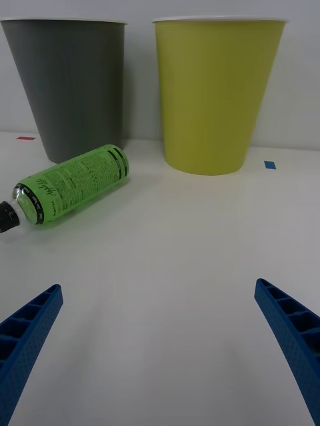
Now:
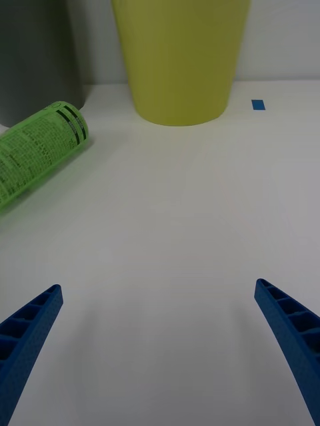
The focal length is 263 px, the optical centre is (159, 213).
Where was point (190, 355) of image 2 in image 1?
[218, 347]
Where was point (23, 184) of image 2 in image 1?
[74, 203]
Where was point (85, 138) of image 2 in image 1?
[125, 175]
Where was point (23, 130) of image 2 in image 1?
[81, 161]
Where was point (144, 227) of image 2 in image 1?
[175, 246]
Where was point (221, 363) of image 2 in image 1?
[245, 355]
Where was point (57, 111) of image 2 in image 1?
[108, 151]
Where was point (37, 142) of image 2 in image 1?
[90, 171]
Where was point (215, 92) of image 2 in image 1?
[235, 150]
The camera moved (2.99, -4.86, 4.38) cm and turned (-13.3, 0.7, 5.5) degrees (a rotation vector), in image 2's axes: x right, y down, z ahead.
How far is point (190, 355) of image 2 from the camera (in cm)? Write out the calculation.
Same point in image 1: (218, 347)
Lens distortion: small
With the camera's turn undone = (218, 347) rotated by (13.3, -0.7, -5.5) degrees = (219, 272)
Parallax in y = 272 − 355 = -83 px
Pixels from centre = 272 − 213 = 59 px
Depth = (focal length × move down − pixels from centre × move ahead) ÷ parallax = (263 × (-4.86) − 59 × 4.38) ÷ (-83) = (-1278.18 − 258.42) ÷ (-83) = -1536.6 ÷ (-83) = 18.5 cm
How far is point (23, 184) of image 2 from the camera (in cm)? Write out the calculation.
Same point in image 1: (74, 203)
Lens distortion: small
With the camera's turn undone = (74, 203) rotated by (13.3, -0.7, -5.5) degrees = (64, 149)
Parallax in x = 64 − 23 = 41 px
Pixels from centre = 64 − 159 = -95 px
Depth = (focal length × move right − pixels from centre × move ahead) ÷ parallax = (263 × 2.99 − (-95) × 4.38) ÷ 41 = (786.37 − (-416.1)) ÷ 41 = 1202.47 ÷ 41 = 29.3 cm
